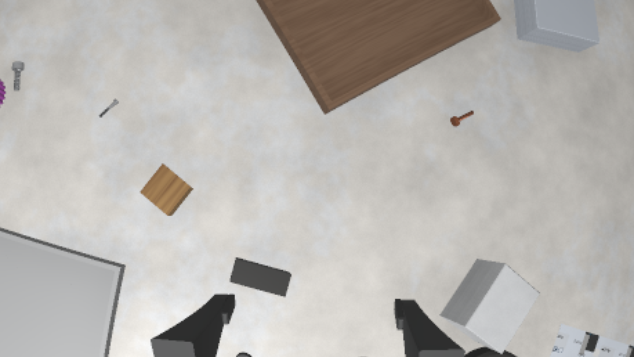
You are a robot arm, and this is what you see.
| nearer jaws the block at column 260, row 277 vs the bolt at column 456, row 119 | the block |
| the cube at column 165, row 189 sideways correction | left by 127 millimetres |
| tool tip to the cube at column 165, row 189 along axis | 180 millimetres |
